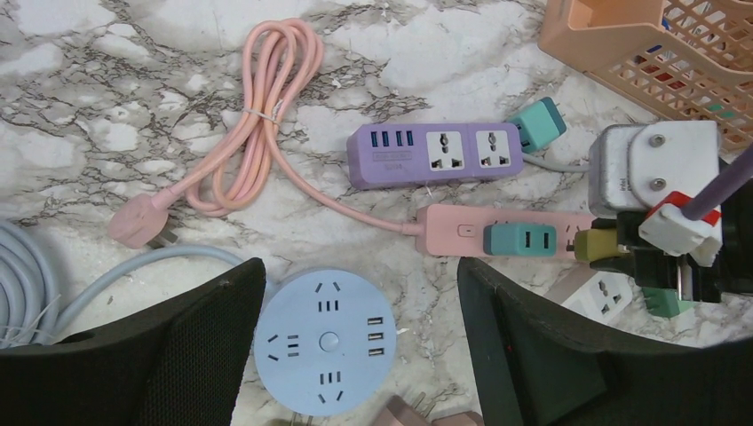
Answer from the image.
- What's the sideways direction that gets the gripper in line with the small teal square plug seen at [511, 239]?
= right
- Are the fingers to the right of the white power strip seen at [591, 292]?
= nope
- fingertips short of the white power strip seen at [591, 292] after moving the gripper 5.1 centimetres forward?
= yep
